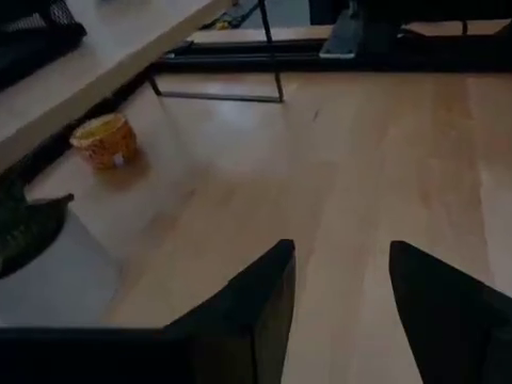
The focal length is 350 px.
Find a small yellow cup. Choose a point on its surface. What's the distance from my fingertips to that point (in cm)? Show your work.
Where the fingertips would meet: pixel (340, 255), depth ~ 11.0 cm
Small yellow cup: pixel (105, 141), depth ~ 38.1 cm
Forward = object depth - fingertip depth = 38.1 - 11.0 = 27.1 cm
Right of the fingertips ~ -23.7 cm
Down from the fingertips ~ -7.9 cm
Total distance = sqrt(forward**2 + right**2 + down**2) = sqrt(27.1**2 + (-23.7)**2 + (-7.9)**2) = 36.9 cm
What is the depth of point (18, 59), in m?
0.221
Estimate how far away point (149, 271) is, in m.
0.284
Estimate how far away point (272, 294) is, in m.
0.070
